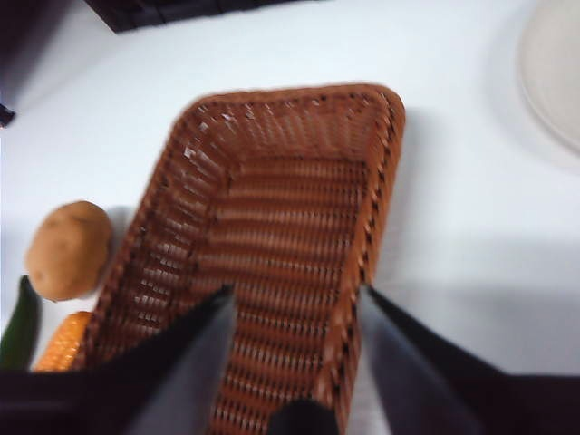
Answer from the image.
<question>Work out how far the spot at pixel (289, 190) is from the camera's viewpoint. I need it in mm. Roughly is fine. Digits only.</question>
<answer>347</answer>
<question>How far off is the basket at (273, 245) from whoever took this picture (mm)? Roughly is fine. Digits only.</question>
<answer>331</answer>
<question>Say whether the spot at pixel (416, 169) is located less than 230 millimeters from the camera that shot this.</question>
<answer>No.</answer>
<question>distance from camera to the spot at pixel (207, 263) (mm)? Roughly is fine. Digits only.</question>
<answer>342</answer>
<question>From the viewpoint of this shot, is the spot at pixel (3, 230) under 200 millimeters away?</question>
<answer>No.</answer>
